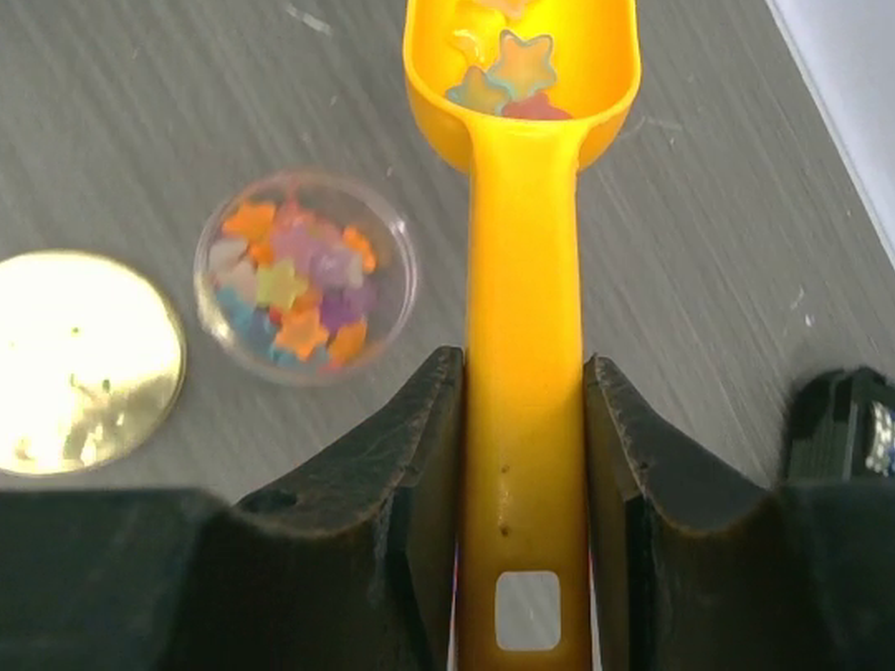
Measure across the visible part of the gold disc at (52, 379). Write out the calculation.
Physical size ≈ 8.3 cm
Endpoints: (52, 252), (52, 473)
Size in pixels = 473 - 252 = 221 px
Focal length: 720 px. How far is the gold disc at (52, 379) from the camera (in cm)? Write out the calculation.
Depth = focal length * physical size / size in pixels = 720 * 8.3 / 221 = 27.0 cm
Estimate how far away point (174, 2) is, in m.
0.320
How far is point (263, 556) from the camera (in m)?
0.042
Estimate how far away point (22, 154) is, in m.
0.281
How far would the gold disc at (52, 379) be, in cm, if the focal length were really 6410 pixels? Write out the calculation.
Depth = focal length * physical size / size in pixels = 6410 * 8.3 / 221 = 240.7 cm
